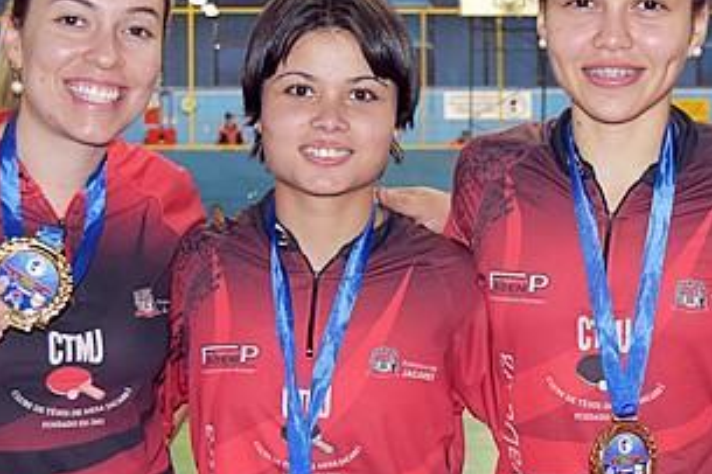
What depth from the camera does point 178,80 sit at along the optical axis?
3004 centimetres

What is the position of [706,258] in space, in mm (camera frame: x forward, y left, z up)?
(2465, -638, -38)

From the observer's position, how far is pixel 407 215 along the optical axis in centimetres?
283

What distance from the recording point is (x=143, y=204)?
2.82m

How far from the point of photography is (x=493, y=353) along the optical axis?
260cm

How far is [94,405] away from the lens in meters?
2.61

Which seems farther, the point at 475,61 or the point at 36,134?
the point at 475,61

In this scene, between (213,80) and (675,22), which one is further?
(213,80)

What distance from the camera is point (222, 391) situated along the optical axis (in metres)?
2.58

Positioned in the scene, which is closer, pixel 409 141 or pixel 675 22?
pixel 675 22

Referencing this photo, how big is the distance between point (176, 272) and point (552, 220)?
2.45 feet

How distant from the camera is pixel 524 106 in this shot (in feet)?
94.1

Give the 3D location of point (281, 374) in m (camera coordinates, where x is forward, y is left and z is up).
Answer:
(2.56, 0.13, -0.25)

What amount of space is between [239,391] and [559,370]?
1.92ft

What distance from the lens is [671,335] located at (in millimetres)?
2438

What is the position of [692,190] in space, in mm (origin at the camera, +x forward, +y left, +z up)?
(2524, -626, 88)

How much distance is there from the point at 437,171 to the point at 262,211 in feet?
63.5

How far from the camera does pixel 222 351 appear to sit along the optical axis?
2595 millimetres

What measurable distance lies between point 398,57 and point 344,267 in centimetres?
41

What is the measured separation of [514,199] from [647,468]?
1.90 ft

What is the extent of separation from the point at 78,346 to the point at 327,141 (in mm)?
592
